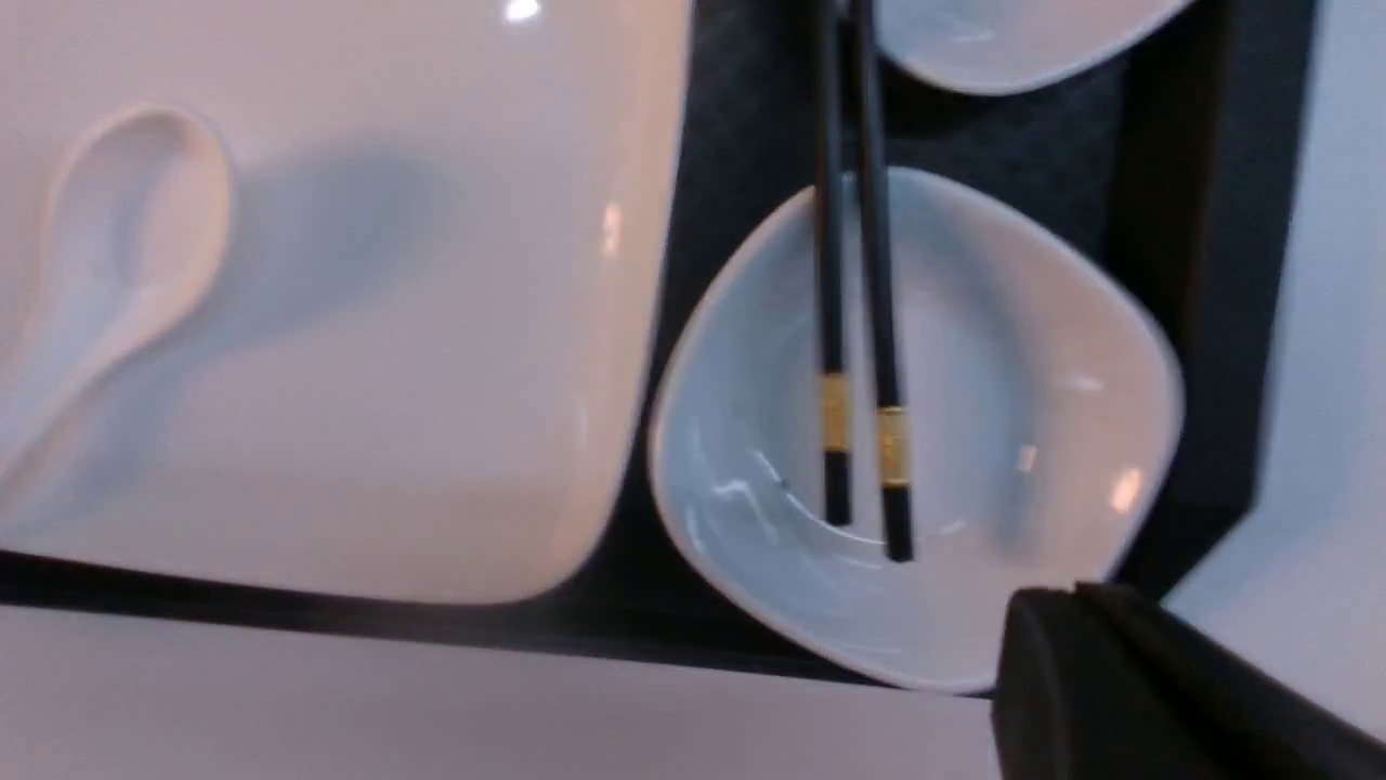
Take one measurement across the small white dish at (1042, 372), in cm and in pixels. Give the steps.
Physical span ≈ 12.7 cm
Opposite edges: (781, 632), (1040, 227)
Span in the image = √((1040 − 781)² + (632 − 227)²) = 481 px
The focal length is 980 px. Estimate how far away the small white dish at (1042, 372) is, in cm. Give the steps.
Depth = focal length × physical span ÷ span in the image = 980 × 12.7 ÷ 481 = 25.9 cm
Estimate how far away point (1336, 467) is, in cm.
29.6
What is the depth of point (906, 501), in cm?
27.4
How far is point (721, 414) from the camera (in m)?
0.272
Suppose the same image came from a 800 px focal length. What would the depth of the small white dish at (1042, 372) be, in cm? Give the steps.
Depth = focal length × physical span ÷ span in the image = 800 × 12.7 ÷ 481 = 21.1 cm
